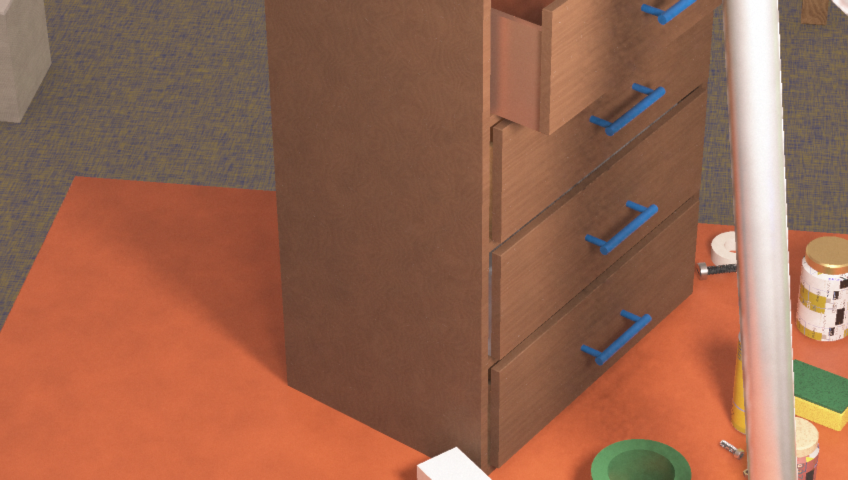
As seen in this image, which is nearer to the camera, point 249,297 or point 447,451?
point 447,451

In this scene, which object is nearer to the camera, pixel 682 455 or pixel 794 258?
pixel 682 455

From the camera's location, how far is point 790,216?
4.44m

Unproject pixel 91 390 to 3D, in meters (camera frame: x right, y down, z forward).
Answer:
(-0.403, 0.182, 2.726)

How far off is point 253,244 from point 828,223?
1.78m

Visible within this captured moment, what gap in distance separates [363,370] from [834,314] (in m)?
0.59

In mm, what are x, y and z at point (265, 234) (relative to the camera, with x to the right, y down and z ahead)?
(-210, -7, 2984)

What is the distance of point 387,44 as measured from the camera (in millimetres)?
2328

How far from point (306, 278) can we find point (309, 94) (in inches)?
10.18

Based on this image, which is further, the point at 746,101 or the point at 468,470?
the point at 468,470

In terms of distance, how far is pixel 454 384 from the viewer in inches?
99.52

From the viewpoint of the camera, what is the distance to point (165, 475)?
2600 millimetres

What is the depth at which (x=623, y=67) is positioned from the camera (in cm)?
234.9

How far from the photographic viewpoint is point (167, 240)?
117.16 inches

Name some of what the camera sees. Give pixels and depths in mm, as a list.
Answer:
- jar [824, 290]: 2735 mm
- sponge [820, 395]: 2652 mm

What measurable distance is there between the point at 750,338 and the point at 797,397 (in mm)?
493

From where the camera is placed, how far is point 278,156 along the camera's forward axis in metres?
2.53

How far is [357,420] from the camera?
267.5cm
